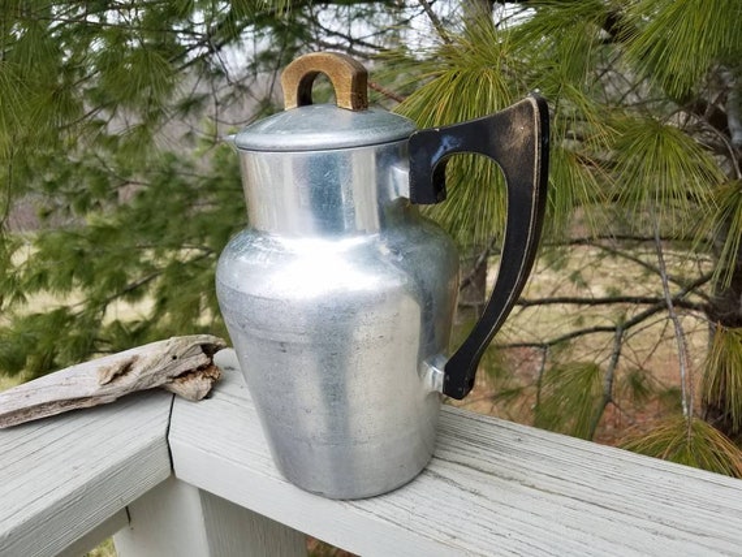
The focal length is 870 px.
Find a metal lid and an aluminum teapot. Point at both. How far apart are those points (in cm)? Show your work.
Metal lid: at (323, 129), depth ≈ 48.7 cm
Aluminum teapot: at (365, 275), depth ≈ 48.3 cm
Difference in the image plane ≈ 8.5 cm
Depth difference = 48.7 − 48.3 = 0.4 cm
Straight-line distance = √(difference in the image plane² + depth difference²) = √(8.5² + 0.4²) = 8.5 cm
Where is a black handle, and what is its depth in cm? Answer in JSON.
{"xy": [525, 207], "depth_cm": 46.8}
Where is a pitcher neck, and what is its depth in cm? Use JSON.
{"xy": [324, 189], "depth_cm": 49.3}
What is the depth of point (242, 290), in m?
0.504
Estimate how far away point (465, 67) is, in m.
0.680
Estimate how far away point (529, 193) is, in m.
0.464
